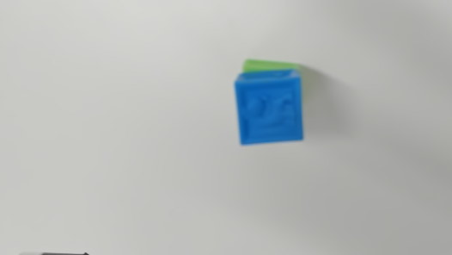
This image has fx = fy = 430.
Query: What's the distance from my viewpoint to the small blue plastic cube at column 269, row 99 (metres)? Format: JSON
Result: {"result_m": 0.359}
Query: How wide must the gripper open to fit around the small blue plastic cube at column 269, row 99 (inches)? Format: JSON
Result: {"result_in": 2.1}
